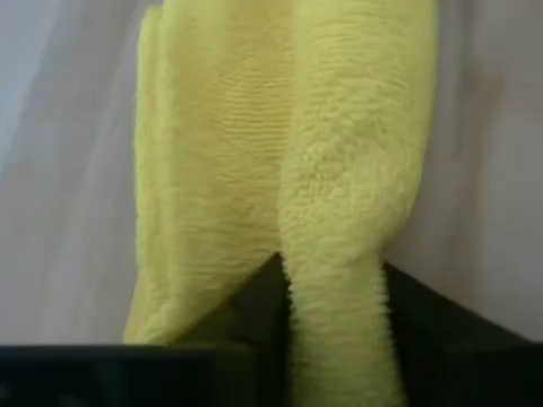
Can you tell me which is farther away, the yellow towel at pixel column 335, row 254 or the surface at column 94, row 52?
The more distant is the surface at column 94, row 52.
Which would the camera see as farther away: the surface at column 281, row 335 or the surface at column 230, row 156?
That would be the surface at column 230, row 156.
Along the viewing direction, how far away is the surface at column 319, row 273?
It's roughly 8.2 centimetres from the lens.
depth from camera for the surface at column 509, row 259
9.1 centimetres from the camera.
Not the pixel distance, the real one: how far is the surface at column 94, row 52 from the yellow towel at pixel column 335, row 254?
Roughly 14.2 centimetres.
